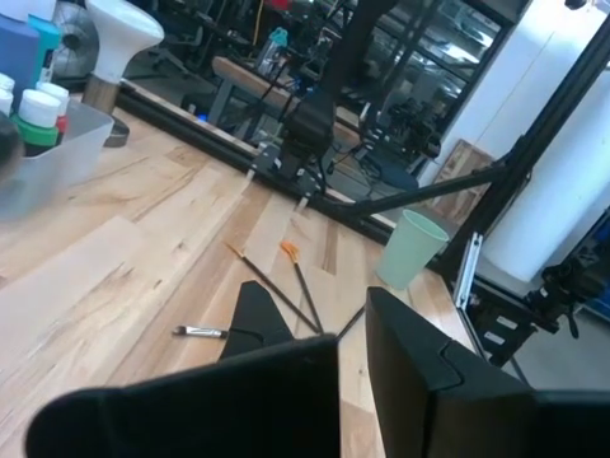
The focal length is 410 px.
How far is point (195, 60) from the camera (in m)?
3.60
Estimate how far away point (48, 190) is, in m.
0.39
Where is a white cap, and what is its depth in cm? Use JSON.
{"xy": [37, 106], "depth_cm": 34.3}
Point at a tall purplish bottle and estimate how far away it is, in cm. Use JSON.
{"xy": [0, 45], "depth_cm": 34.3}
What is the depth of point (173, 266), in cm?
41.4
